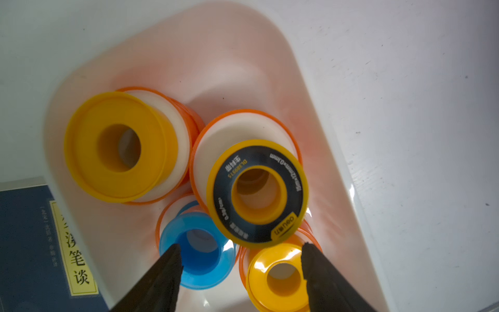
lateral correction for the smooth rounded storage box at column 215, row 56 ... Left.
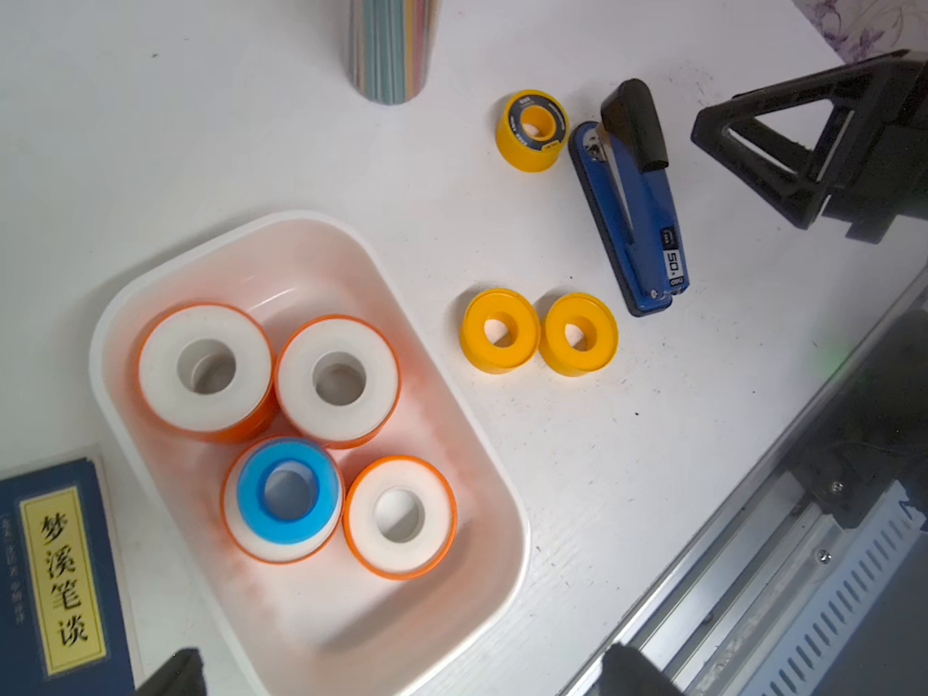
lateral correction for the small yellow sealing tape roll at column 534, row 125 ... Right.
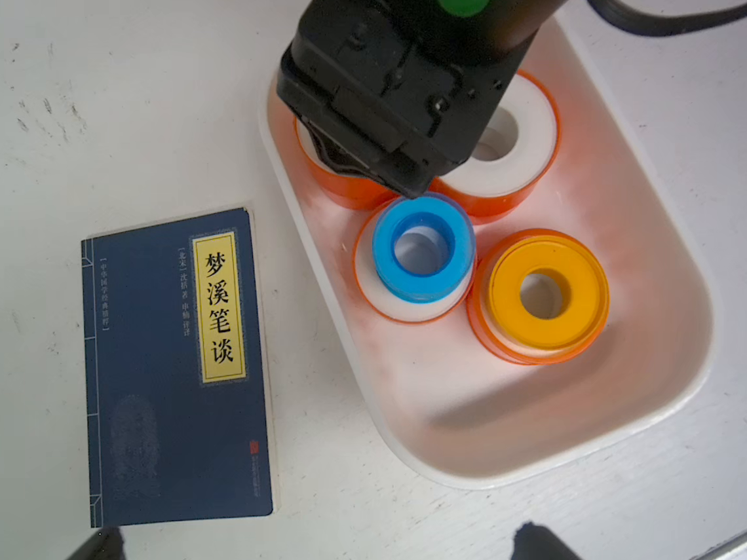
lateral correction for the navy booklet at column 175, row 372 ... Left.
